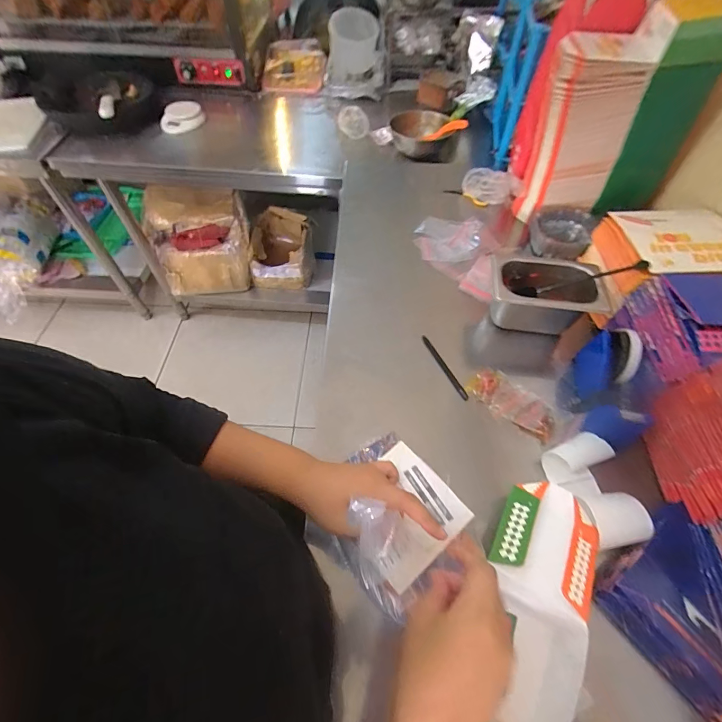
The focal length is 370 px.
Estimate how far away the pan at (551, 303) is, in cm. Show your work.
Opposite edges: (491, 293), (610, 303)
Actual span ≈ 20.4 cm
Apparent span = √((610 - 491)² + (303 - 293)²) = 119 px
Distance = focal length × actual span / apparent span = 370 × 20.4 / 119 = 63.4 cm
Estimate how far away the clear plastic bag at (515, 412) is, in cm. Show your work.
Opposite edges: (470, 379), (554, 431)
Actual span ≈ 15.1 cm
Apparent span = √((554 - 470)² + (431 - 379)²) = 99 px
Distance = focal length × actual span / apparent span = 370 × 15.1 / 99 = 56.4 cm
